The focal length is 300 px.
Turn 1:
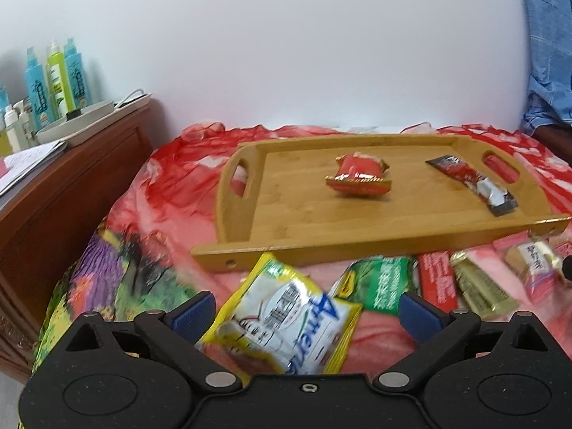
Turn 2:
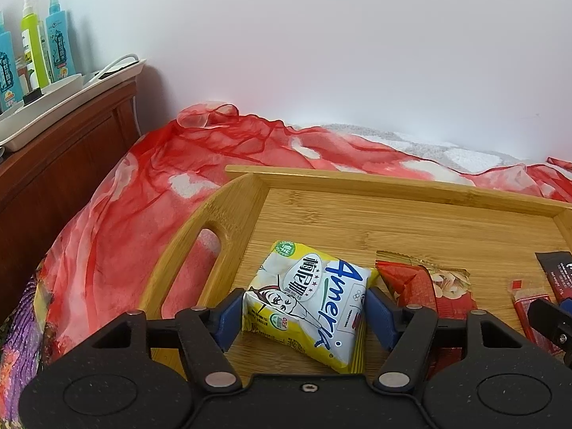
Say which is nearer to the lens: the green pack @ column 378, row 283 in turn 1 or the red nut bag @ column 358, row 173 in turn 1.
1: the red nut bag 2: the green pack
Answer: 2: the green pack
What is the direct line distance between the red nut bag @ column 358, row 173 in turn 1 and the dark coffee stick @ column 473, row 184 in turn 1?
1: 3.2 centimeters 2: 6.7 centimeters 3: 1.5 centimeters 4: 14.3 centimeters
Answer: 4: 14.3 centimeters
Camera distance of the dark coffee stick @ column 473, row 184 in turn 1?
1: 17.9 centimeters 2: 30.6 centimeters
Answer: 2: 30.6 centimeters
